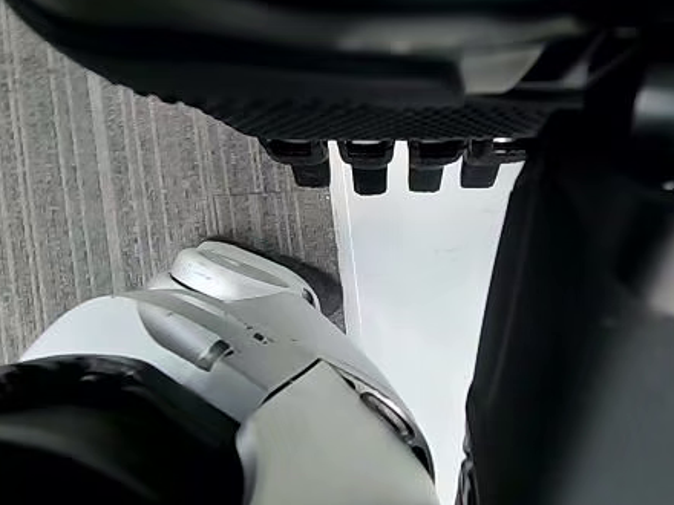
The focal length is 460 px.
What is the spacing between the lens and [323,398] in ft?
0.398

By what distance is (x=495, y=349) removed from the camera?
6.4cm

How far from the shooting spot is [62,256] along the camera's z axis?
0.538 meters

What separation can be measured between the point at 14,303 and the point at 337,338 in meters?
0.488

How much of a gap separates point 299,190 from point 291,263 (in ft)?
0.316

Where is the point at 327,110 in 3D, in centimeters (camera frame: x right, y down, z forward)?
(-0.1, -2.1, 6.9)

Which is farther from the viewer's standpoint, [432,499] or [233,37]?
[432,499]

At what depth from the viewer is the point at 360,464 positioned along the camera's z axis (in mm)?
99

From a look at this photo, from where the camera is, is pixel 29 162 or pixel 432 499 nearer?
pixel 432 499

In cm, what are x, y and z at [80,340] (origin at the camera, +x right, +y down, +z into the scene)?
(-8.6, 3.0, 16.6)

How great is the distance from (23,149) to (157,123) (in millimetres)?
136

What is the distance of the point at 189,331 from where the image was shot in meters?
0.159

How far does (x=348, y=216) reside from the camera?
0.557 metres

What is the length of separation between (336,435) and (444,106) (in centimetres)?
7.8

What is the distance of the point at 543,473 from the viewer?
0.173 feet

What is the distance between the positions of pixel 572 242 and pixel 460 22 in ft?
0.085

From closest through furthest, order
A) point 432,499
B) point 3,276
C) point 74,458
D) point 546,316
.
point 546,316, point 74,458, point 432,499, point 3,276

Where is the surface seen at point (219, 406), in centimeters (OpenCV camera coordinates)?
(-3.2, 4.3, 13.0)

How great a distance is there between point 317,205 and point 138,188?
0.688 feet

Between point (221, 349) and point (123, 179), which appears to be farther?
point (123, 179)

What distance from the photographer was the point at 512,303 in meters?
0.059

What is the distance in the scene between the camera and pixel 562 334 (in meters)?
0.049

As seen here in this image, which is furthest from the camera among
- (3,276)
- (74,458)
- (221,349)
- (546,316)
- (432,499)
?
(3,276)
